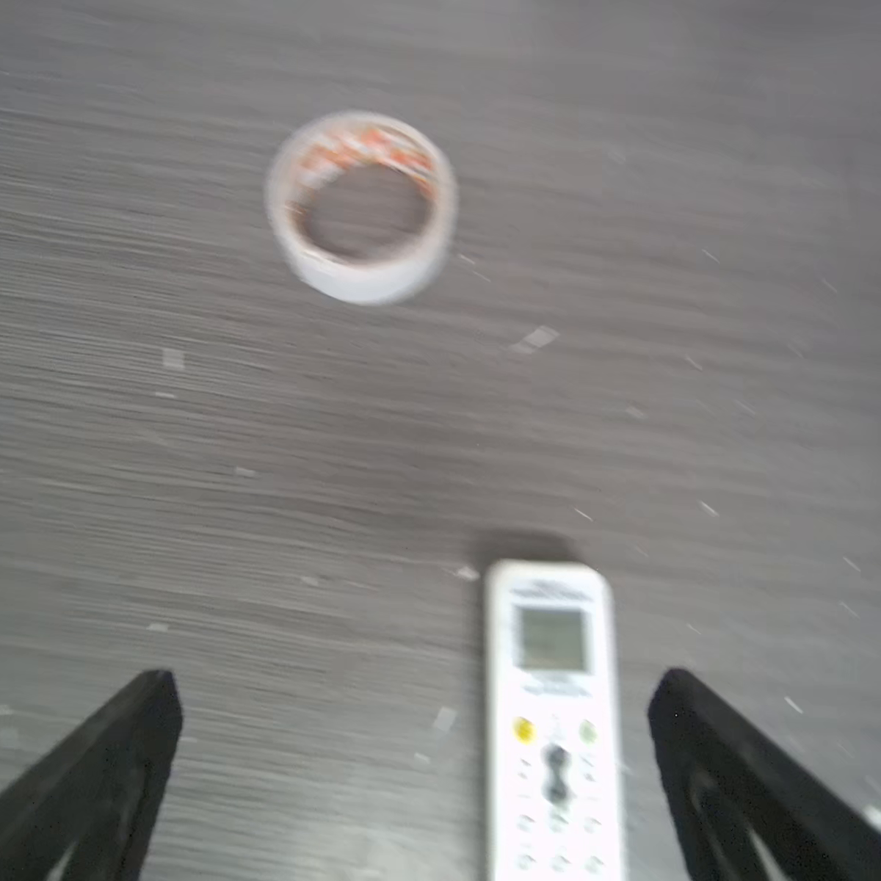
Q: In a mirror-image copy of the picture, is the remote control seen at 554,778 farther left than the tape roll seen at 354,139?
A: Yes.
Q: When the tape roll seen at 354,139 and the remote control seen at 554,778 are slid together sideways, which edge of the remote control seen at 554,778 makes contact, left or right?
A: Left.
